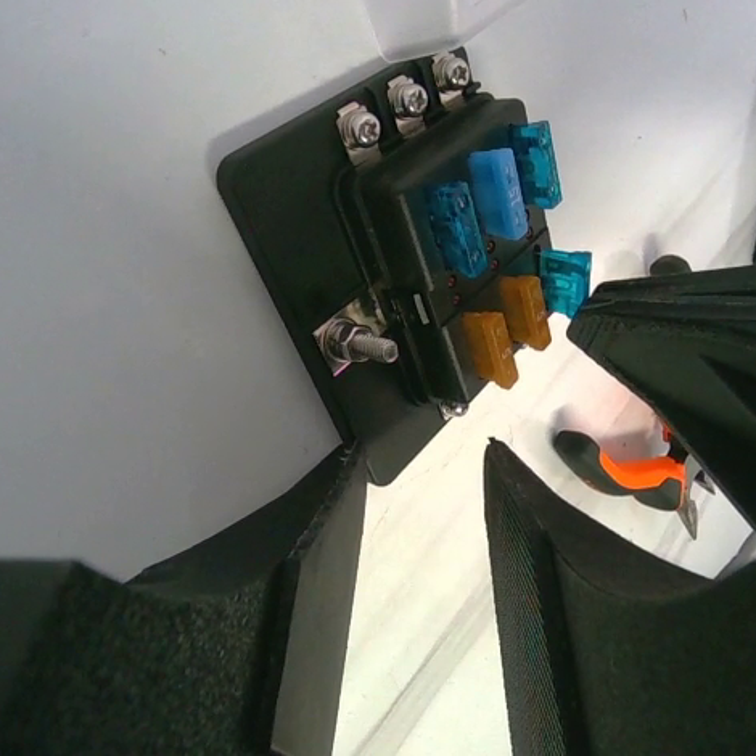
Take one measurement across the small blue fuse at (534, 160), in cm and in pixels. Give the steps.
Physical size ≈ 1.8 cm
Opposite edges: (528, 124), (543, 208)
Apparent size = √((543 - 528)² + (208 - 124)²) = 85 px
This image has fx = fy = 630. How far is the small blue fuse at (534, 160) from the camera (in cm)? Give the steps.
Depth = focal length · physical size / apparent size = 630 · 1.8 / 85 = 13.3 cm
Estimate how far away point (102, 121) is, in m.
0.097
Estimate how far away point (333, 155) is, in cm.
12.5
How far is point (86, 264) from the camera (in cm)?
10.0
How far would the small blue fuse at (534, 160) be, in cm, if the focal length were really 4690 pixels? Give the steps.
Depth = focal length · physical size / apparent size = 4690 · 1.8 / 85 = 99.3 cm
